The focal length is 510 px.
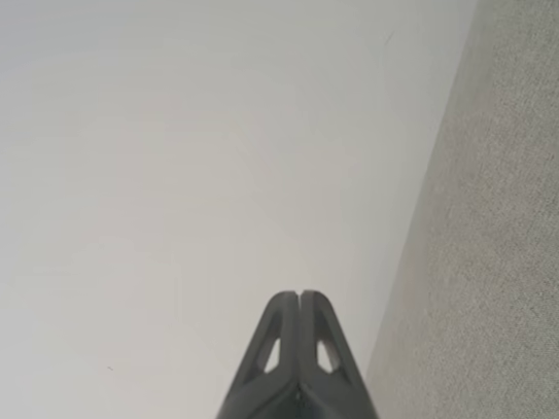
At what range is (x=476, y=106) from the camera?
323mm

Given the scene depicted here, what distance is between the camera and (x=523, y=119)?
255 mm

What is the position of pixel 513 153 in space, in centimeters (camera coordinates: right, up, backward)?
(12.3, 2.9, -26.1)

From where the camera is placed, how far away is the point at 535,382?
219mm

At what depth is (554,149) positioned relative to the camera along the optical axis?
225mm

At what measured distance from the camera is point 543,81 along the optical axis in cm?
24.2

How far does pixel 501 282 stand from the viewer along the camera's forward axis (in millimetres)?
256

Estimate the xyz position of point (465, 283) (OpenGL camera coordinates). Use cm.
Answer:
(11.2, -4.4, -29.8)

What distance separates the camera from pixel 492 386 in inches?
10.07

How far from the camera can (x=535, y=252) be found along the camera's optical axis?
0.23 metres

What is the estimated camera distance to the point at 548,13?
24.6 cm
